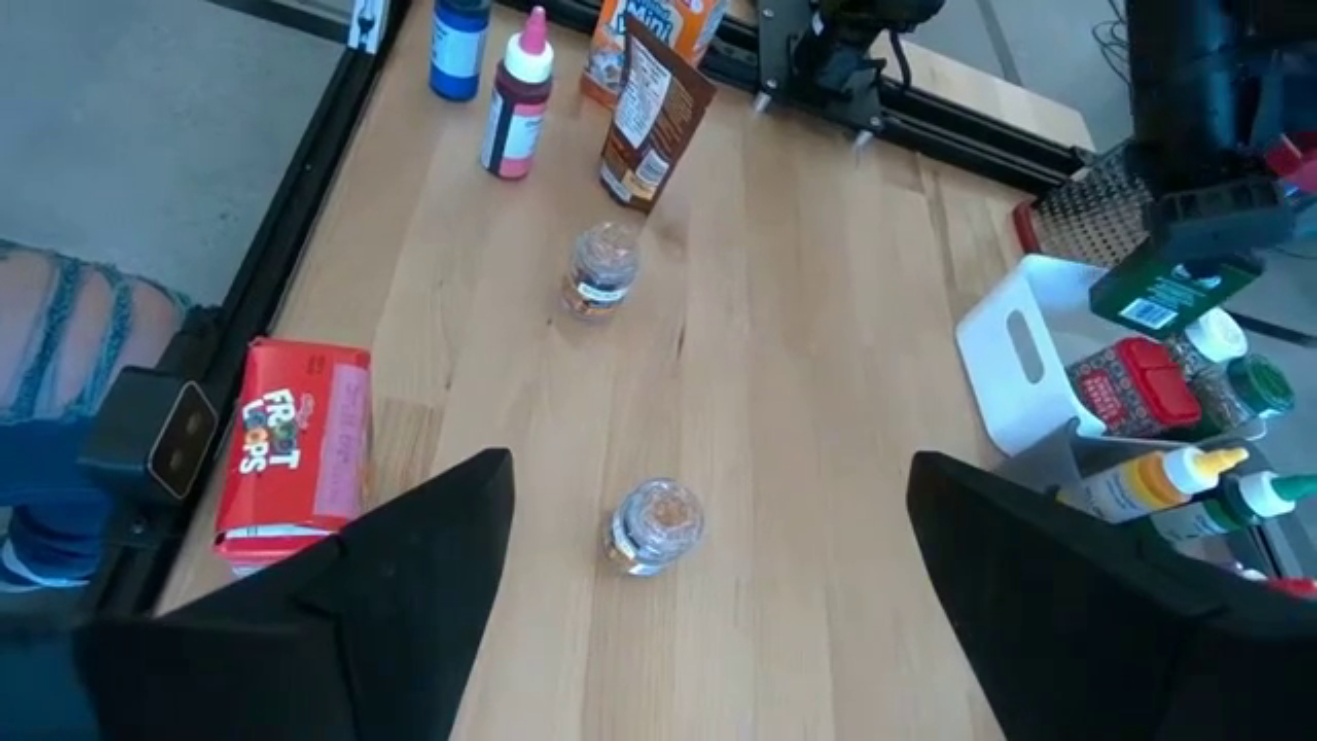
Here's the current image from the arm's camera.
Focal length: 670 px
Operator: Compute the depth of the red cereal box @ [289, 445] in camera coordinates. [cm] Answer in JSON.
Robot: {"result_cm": 21.5}
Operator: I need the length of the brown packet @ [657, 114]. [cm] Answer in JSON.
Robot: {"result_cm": 11.1}
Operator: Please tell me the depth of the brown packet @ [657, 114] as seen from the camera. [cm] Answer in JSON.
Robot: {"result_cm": 43.1}
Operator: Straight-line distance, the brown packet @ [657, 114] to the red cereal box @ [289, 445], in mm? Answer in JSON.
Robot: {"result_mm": 311}
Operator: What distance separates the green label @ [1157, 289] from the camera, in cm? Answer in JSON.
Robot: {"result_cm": 41.1}
